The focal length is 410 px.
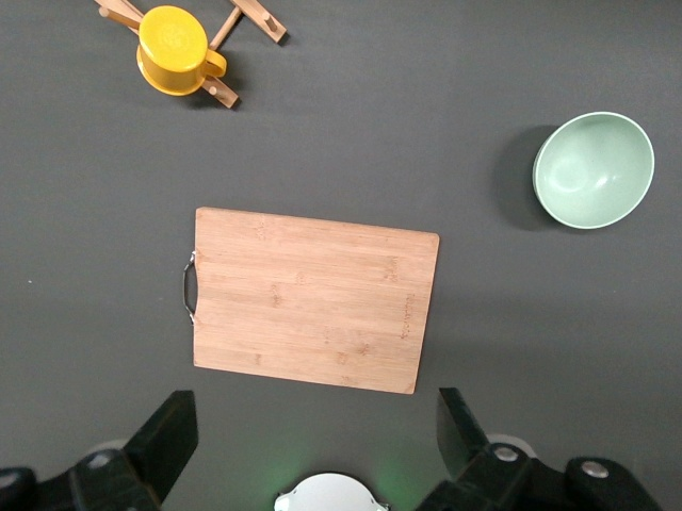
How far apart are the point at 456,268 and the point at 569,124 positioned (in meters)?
0.221

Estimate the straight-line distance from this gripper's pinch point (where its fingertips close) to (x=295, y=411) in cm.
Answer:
50.1

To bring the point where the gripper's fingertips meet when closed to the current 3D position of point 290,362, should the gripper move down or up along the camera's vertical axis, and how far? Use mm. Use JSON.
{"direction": "down", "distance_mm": 87}

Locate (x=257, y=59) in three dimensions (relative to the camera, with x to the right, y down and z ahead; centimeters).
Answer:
(-11.1, -25.6, 52.2)

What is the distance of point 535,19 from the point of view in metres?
0.495

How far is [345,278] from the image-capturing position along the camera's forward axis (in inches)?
22.30

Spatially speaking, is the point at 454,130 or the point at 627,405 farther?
the point at 627,405

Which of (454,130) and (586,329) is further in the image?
(586,329)

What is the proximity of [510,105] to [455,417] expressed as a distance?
0.493 m

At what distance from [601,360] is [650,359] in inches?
2.66

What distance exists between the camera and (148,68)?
454 mm

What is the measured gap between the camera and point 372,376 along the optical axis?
1.966 feet

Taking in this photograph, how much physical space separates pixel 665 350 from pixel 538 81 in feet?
1.363

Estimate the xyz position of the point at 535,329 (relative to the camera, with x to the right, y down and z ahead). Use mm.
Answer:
(271, 99, 582)

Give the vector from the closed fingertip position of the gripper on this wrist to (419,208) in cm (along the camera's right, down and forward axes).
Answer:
(11.1, -13.2, 38.9)

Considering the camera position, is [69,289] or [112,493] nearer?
[112,493]

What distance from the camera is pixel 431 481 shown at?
647mm

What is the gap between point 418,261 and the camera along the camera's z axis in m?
0.555

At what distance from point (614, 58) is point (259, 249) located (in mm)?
507

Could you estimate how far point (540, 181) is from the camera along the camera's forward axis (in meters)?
0.516

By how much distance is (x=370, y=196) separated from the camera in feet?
1.814

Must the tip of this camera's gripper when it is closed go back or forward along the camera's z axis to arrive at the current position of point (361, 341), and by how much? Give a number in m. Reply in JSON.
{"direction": "forward", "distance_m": 0.423}

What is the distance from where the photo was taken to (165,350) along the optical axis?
24.44 inches

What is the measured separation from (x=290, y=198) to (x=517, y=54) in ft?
1.106

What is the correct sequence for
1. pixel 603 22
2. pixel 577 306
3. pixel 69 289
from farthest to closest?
pixel 69 289 > pixel 577 306 > pixel 603 22

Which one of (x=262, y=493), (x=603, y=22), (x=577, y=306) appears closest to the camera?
(x=603, y=22)

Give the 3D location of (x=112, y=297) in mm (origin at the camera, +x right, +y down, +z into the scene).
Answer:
(-343, 56, 606)
